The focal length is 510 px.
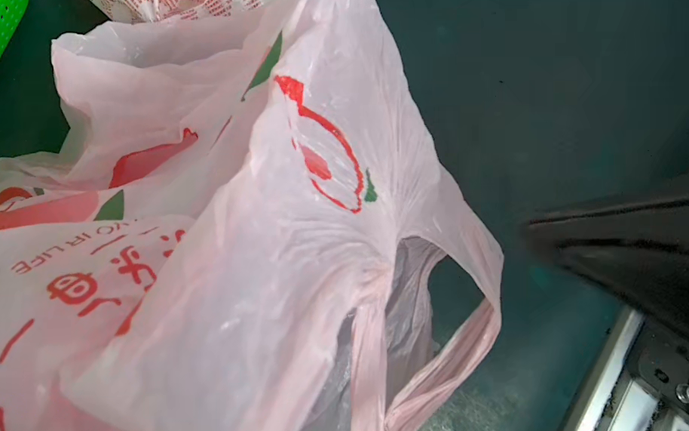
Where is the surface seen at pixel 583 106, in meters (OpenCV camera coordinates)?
(0.183, -0.083, 0.457)

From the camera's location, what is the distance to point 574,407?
1.296ft

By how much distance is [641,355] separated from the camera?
0.404 meters

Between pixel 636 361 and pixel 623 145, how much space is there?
0.514ft

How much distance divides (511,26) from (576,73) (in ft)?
0.206

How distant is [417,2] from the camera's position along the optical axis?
0.439 metres

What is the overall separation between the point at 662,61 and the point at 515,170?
0.172 m

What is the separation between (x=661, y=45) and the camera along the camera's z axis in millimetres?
494

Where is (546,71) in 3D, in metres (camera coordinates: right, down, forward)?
(0.156, -0.110, 0.456)

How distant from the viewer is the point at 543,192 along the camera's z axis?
427 mm

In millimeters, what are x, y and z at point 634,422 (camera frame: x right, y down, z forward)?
(190, 132, 400)

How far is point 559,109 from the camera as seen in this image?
0.449 m

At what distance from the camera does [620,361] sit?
40.7 centimetres

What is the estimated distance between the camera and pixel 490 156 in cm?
42.2

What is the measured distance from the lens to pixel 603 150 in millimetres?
451

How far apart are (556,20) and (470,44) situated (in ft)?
0.274
